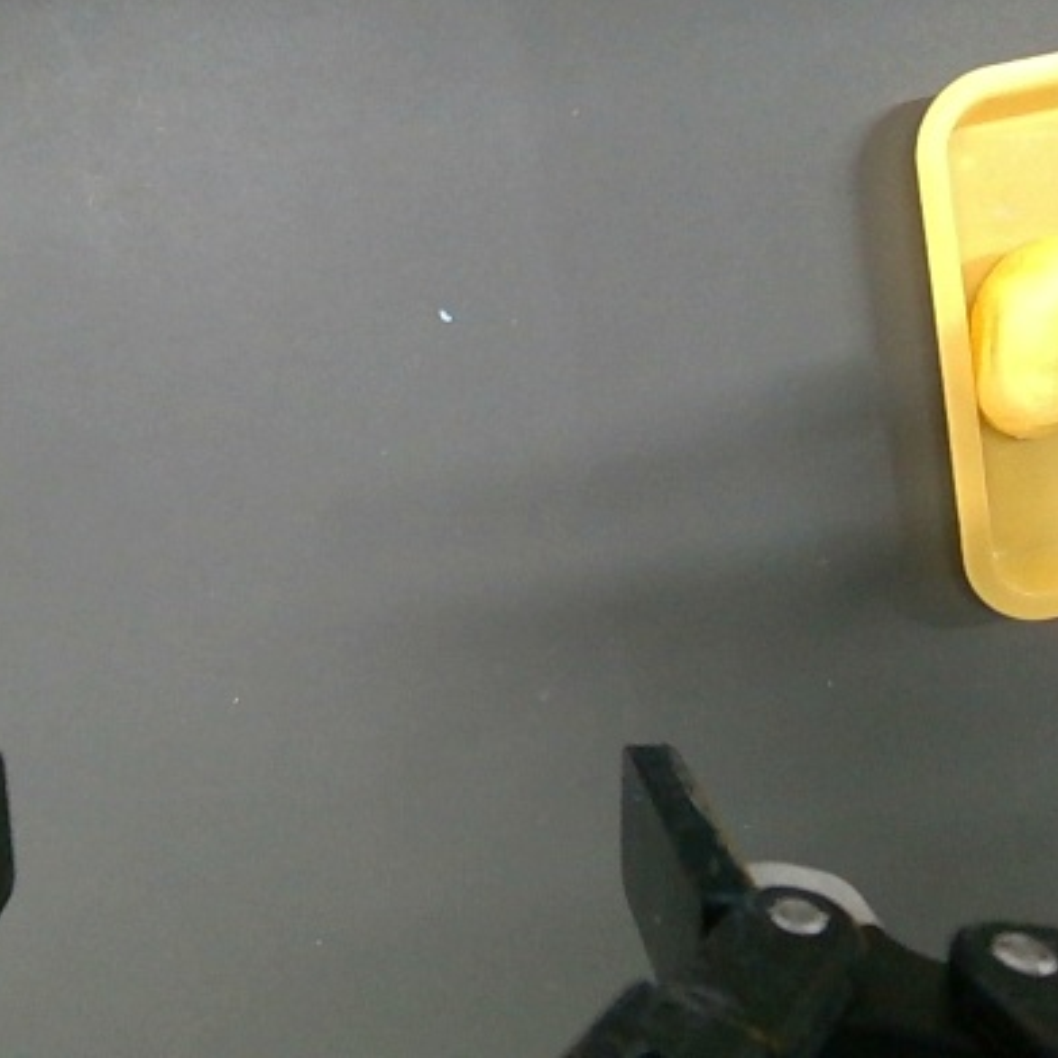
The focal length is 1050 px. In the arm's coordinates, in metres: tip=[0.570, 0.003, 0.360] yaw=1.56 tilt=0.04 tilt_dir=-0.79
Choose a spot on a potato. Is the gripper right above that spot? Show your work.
Potato: at (1040, 315)
Going straight down, the gripper lands at: (383, 462)
Gap right in the image ≈ 0.292 m
Gap up in the image ≈ 0.069 m
Image right, in the arm's axes = (cos(yaw), sin(yaw)) = (cos(1.56), sin(1.56)) = (0.011, 1.000)
Image up, in the arm's axes = (-sin(yaw), cos(yaw)) = (-1.000, 0.011)
Move = gap right × image right + gap up × image up = 0.292 × (0.011, 1.000) + 0.069 × (-1.000, 0.011) = (-0.066, 0.293) m
Target = tip + move = (0.570, 0.003) + (-0.066, 0.293) = (0.504, 0.296) m
Distance to move = √((-0.066)² + 0.293²) = 0.300 m
Lined up (within 0.02 m)? 0.300 ≥ 0.02, so no
